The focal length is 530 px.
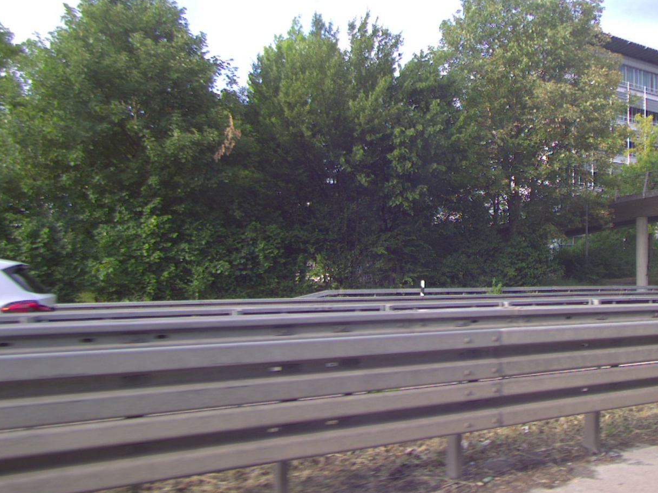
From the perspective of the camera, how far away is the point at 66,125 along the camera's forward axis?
1673 cm

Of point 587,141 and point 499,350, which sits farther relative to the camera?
point 587,141

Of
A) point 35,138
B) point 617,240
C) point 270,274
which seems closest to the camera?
point 35,138

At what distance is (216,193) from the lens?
19483 millimetres

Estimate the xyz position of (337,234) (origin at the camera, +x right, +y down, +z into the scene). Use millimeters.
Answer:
(383, -424, 20755)

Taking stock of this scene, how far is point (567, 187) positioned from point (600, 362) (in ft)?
76.6

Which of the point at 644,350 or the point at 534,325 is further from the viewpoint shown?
the point at 644,350

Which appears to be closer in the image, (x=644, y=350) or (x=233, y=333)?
(x=233, y=333)

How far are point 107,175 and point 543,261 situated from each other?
61.6 ft

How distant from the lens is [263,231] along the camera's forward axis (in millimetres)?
19978

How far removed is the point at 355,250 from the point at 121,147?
9615mm

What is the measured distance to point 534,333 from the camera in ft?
11.4

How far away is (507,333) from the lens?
135 inches

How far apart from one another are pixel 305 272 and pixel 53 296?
571 inches

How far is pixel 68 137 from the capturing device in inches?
695

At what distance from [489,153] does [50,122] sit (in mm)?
17661

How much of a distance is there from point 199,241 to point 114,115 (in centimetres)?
460

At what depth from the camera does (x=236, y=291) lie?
1977 cm

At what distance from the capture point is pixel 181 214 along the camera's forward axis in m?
19.2

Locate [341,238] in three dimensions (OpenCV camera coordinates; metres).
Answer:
(0.55, -0.29, 21.19)

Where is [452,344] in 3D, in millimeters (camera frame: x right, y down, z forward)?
(777, 597, 3262)

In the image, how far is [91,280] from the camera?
17944 millimetres

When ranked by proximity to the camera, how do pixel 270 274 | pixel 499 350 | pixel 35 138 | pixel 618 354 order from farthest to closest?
pixel 270 274, pixel 35 138, pixel 618 354, pixel 499 350
